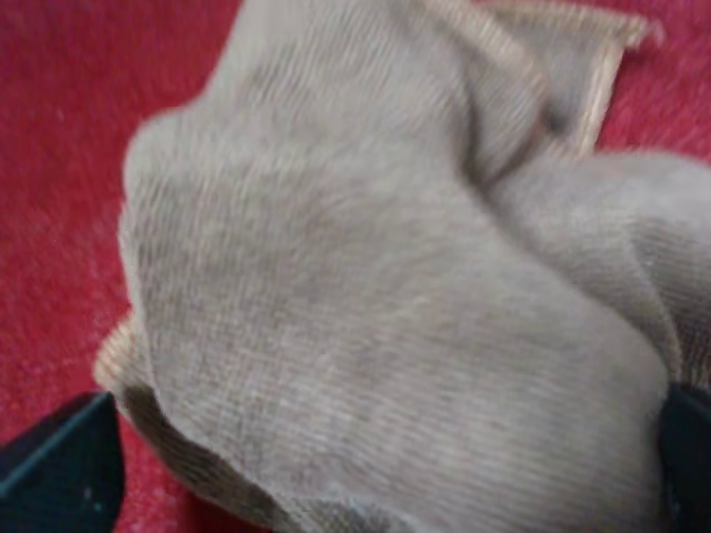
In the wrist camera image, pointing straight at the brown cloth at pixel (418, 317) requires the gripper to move up.
